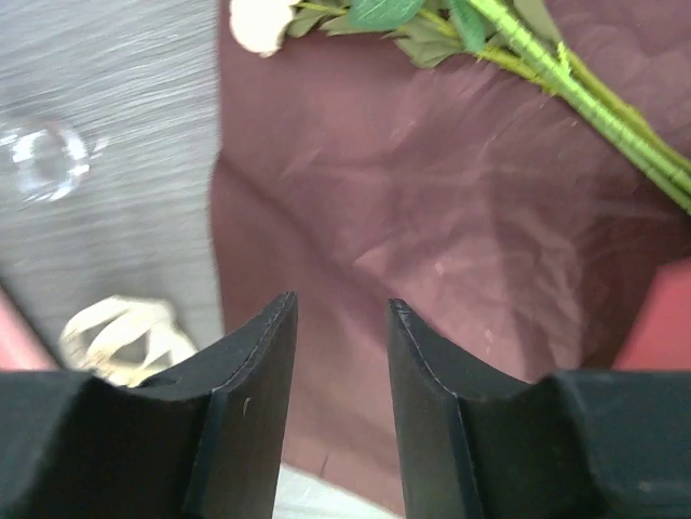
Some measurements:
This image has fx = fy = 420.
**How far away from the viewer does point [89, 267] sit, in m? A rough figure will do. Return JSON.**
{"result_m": 0.38}

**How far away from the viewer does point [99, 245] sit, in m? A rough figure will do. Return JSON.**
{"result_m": 0.37}

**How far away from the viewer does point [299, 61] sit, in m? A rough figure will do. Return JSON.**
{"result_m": 0.28}

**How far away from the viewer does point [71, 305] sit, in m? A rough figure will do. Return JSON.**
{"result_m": 0.40}

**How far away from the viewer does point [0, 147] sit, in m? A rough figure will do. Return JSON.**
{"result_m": 0.35}

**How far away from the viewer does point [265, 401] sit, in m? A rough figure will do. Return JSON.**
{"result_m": 0.10}

